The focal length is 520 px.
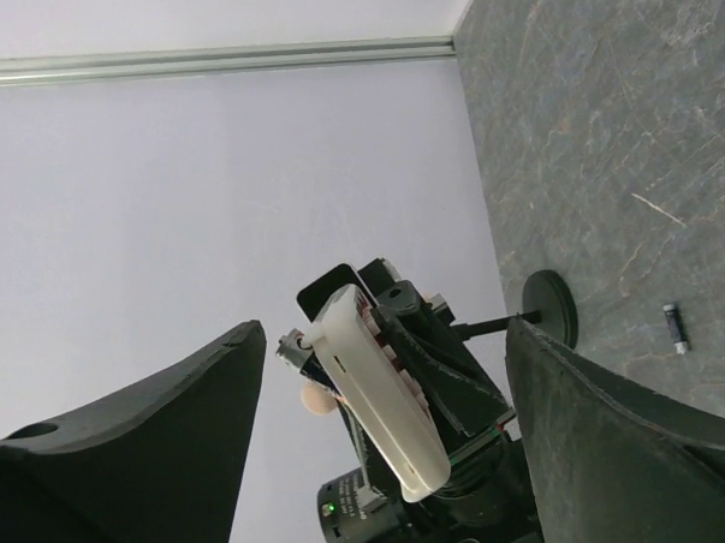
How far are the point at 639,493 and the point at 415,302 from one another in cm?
19.7

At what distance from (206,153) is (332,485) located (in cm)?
65.7

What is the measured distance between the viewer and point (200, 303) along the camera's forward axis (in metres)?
0.820

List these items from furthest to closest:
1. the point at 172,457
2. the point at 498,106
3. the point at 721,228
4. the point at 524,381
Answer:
the point at 498,106
the point at 721,228
the point at 524,381
the point at 172,457

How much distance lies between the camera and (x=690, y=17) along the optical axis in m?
0.380

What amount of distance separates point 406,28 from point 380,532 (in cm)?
79.7

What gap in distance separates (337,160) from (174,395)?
32.07 inches

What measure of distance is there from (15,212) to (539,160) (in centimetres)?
76.7

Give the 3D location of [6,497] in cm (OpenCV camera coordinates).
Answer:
(-3.5, 2.2, 5.3)

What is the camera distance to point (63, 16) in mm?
740

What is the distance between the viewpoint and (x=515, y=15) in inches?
25.22

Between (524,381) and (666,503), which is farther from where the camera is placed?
(524,381)

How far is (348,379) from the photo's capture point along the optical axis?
133mm

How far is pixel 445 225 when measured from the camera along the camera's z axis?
2.907 ft

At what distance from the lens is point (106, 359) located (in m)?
0.792

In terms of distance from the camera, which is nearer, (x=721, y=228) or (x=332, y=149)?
(x=721, y=228)

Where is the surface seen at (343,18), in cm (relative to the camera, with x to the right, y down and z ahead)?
(-3.0, -39.9, 81.8)

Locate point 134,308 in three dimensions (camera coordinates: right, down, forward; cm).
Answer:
(-34.7, 5.6, 80.7)

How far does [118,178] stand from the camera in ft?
2.730

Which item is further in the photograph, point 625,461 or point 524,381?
point 524,381

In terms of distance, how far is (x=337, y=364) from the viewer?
0.133m

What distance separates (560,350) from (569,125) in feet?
1.691

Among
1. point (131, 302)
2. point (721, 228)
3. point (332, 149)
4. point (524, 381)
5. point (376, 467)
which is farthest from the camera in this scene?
point (332, 149)
